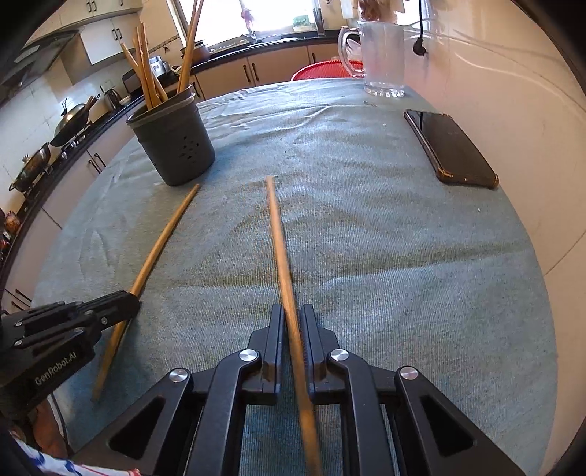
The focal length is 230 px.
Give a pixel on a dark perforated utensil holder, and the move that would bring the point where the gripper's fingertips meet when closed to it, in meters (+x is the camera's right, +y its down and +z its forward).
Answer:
(174,141), offset (-0.120, -0.152, 0.061)

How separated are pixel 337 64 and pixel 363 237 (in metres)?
0.873

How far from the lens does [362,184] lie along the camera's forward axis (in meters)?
0.181

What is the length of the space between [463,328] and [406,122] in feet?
0.884

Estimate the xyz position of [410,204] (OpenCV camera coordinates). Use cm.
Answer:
(9.9, -3.9, 16.1)

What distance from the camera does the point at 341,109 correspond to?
275 millimetres

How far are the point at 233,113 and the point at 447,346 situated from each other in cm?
42.9

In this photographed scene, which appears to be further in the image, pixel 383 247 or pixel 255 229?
pixel 255 229

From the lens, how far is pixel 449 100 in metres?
0.328

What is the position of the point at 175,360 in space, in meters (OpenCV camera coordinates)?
(-0.075, 0.071, 0.123)

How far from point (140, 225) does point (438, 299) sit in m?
0.280

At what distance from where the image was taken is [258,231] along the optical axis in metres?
0.172

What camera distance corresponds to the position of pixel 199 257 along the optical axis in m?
0.168

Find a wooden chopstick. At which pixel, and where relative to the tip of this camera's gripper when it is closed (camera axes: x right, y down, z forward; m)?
(161,238), offset (-0.119, -0.050, 0.055)

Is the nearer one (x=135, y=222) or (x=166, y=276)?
(x=166, y=276)

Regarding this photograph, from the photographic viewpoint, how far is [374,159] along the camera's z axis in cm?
19.9

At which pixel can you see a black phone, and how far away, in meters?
(452, 148), 0.182 meters

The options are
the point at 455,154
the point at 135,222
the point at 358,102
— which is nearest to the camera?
the point at 455,154

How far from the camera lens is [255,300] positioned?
0.139 metres

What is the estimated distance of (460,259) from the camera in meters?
0.126

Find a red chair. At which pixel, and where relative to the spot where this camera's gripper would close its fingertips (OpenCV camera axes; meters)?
[322, 70], offset (0.130, -0.747, 0.523)

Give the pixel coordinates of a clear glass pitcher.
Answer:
(381, 55)
